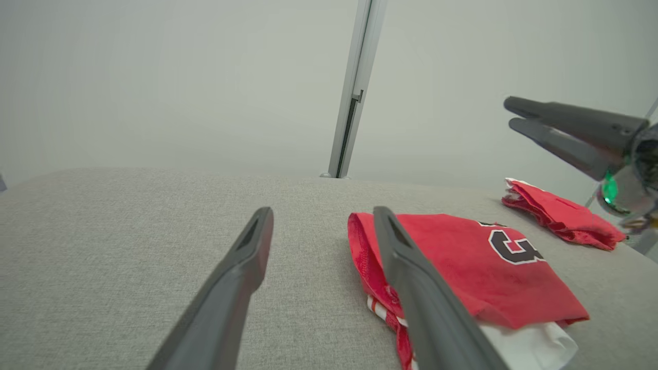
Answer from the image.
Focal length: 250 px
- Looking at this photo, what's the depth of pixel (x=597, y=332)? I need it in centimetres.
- approximately 24.4 centimetres
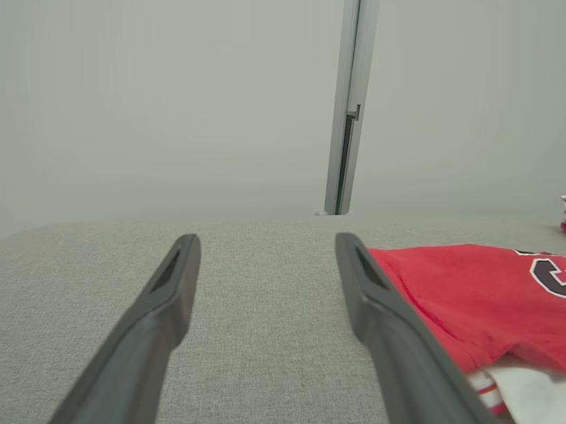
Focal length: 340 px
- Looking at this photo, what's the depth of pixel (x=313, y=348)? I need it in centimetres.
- approximately 26.9 centimetres
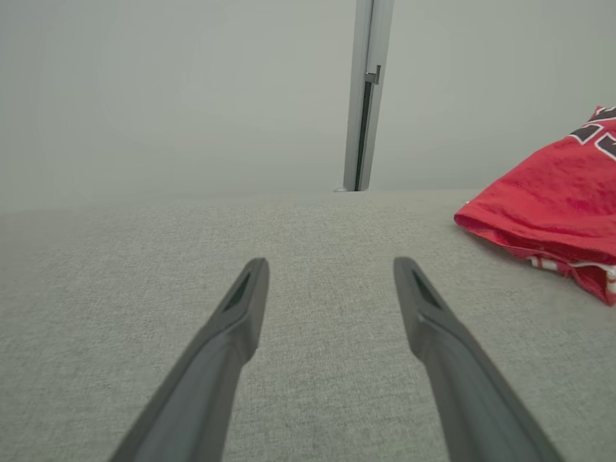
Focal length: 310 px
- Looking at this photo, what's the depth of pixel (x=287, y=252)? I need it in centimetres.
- approximately 28.3 centimetres
